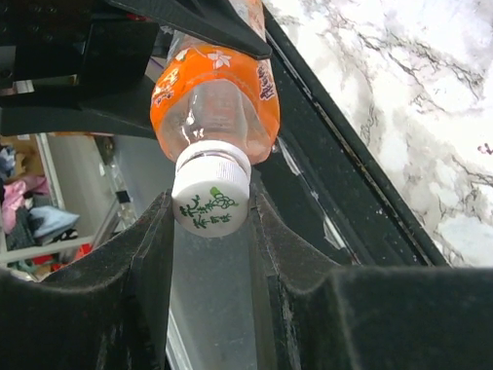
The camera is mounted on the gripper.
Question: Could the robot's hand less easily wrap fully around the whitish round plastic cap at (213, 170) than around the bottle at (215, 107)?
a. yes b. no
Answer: b. no

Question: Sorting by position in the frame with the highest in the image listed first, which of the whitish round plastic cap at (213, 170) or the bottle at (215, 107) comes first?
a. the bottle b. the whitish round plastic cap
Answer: a. the bottle

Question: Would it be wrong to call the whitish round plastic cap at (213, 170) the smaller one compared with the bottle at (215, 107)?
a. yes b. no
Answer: b. no

